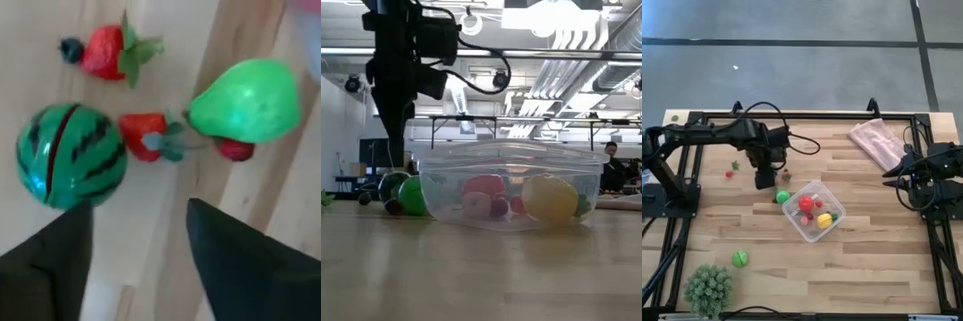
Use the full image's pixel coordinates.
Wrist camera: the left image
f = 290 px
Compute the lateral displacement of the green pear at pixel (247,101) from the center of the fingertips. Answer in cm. 6.0 centimetres to the right
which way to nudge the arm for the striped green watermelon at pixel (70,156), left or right left
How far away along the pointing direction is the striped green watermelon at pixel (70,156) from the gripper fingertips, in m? roughly 0.025 metres
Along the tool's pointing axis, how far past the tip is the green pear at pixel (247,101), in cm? roughly 6.4 centimetres
